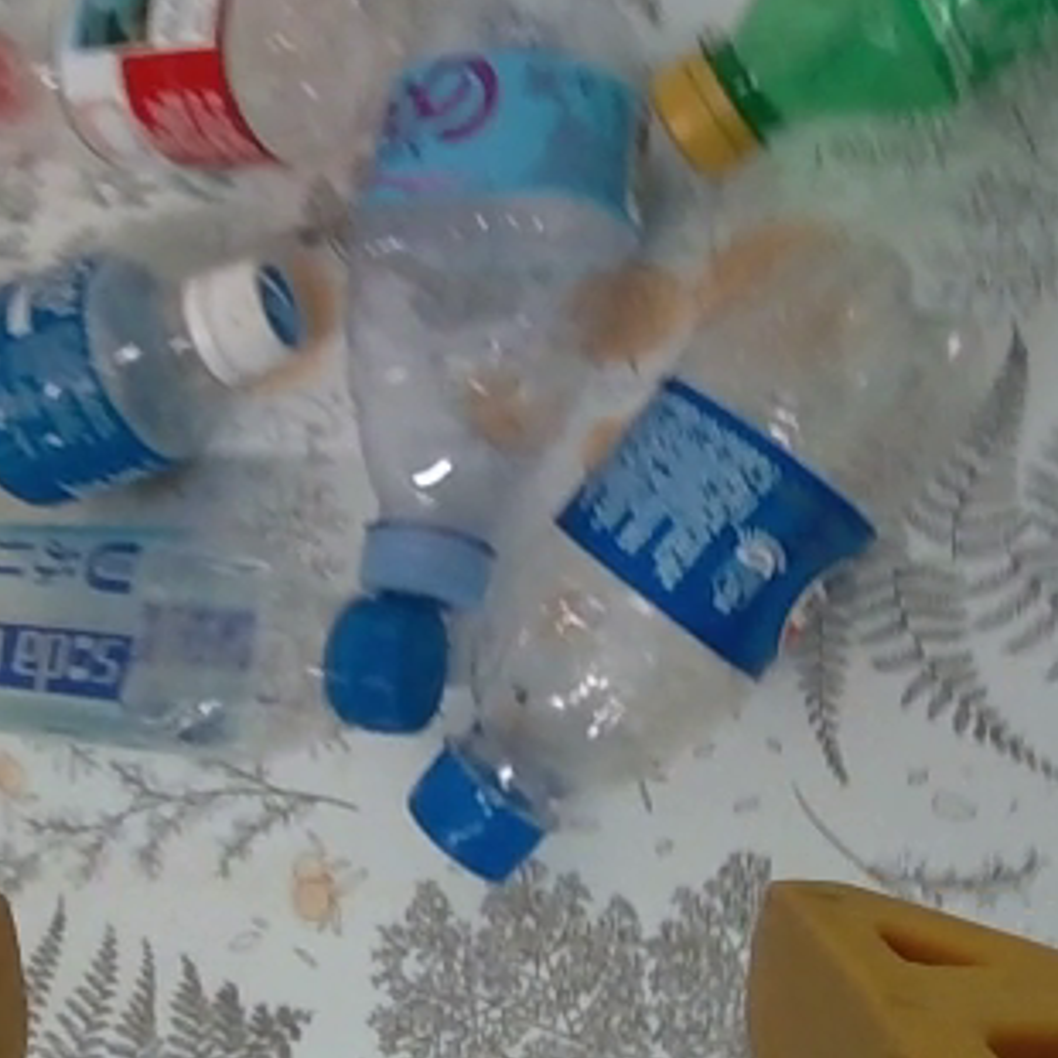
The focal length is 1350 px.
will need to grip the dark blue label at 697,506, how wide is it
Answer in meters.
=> 0.049 m
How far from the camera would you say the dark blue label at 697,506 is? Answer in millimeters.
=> 273 mm
